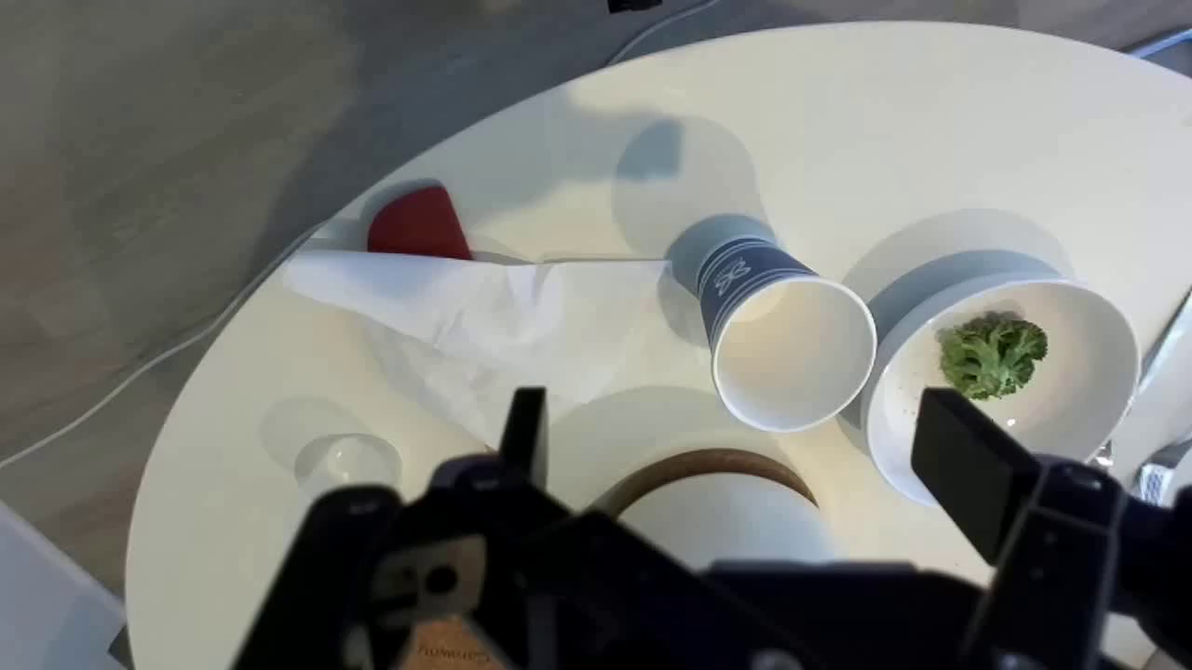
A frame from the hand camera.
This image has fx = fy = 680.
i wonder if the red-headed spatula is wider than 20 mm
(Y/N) Y
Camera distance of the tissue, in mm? 455 mm
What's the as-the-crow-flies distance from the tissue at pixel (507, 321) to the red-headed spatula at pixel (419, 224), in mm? 87 mm
